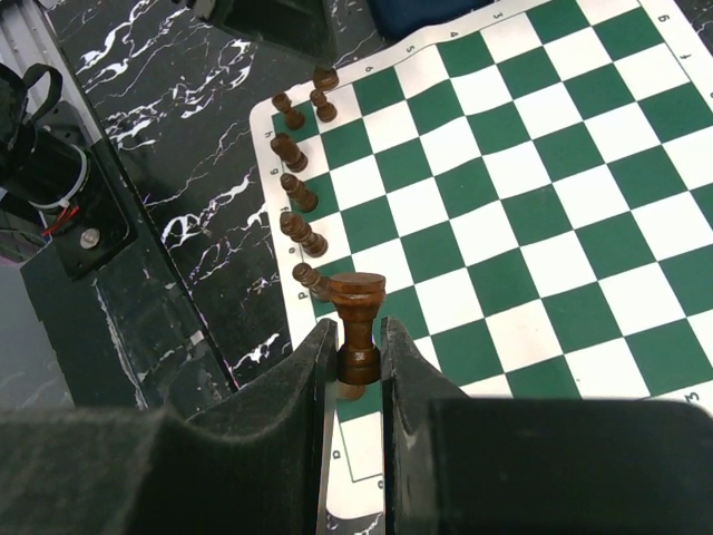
Operator: Checking: how far is the spot at (12,115) from my camera right now? Round it.
Robot: Approx. 0.37 metres.
Operator: Let me know the depth of the spot at (230,322). Round it.
Robot: Approx. 0.37 metres.
Operator: depth of the spot at (707,348) relative to the spot at (295,509), how much more
Round it.
Robot: Approx. 0.19 metres.
Operator: how far away is the spot at (189,247) from the camera in this shot
Round it.
Robot: Approx. 0.40 metres.
Operator: Say how far the spot at (189,247) is from the spot at (295,509). Round it.
Robot: Approx. 0.36 metres.
Operator: So how far is the spot at (707,348) from the spot at (641,285)? Round it.
Robot: Approx. 0.05 metres.
